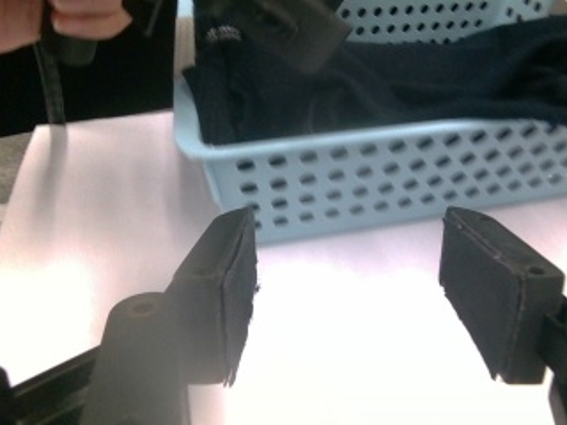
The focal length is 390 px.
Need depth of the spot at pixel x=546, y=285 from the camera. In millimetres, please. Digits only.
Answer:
64
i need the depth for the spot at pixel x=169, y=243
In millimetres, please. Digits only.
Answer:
244
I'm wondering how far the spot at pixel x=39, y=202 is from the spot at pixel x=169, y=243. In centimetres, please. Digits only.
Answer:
9.8
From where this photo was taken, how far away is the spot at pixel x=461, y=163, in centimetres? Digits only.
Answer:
20.6
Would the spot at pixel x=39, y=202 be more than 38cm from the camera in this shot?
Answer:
no
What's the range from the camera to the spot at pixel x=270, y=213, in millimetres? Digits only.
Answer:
214
